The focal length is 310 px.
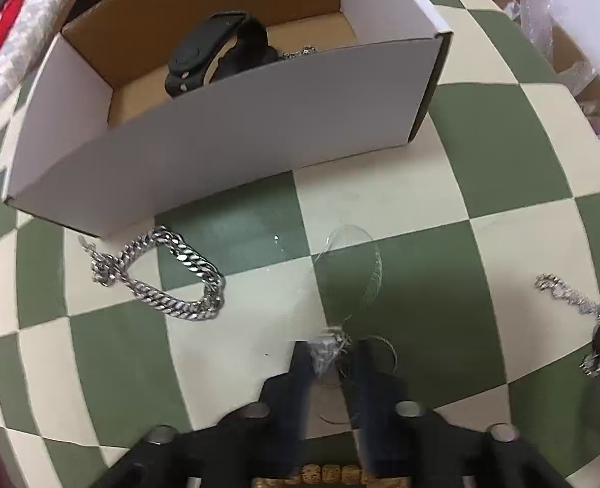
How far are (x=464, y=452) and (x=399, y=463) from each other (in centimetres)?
1.7

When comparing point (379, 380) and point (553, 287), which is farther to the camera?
point (553, 287)

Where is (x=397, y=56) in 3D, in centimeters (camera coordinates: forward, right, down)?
(8.1, 2.8, -5.9)

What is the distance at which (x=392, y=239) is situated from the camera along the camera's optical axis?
0.431 ft

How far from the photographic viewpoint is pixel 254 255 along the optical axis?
0.14 m

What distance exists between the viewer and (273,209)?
141mm

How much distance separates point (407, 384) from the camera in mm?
117

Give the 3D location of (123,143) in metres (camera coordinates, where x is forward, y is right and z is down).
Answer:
(0.090, -0.060, -0.035)

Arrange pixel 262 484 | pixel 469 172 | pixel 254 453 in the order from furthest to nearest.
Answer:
pixel 469 172 > pixel 262 484 > pixel 254 453

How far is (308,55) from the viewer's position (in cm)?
7.7

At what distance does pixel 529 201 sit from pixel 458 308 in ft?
0.23

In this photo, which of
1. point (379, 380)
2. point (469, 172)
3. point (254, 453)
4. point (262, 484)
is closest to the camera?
point (254, 453)

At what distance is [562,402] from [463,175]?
0.428ft

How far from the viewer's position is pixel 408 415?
2.78 inches

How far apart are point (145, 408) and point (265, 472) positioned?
0.339 ft

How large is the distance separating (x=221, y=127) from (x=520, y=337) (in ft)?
0.50

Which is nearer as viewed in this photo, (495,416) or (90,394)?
(495,416)

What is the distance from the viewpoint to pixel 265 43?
0.471ft

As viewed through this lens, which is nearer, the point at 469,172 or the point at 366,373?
the point at 366,373

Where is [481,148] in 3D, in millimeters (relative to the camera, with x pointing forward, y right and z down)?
(135, 91, -51)

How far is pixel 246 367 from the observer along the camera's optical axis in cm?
12.8

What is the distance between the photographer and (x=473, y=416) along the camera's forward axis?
0.11 meters

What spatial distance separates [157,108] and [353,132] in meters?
0.08
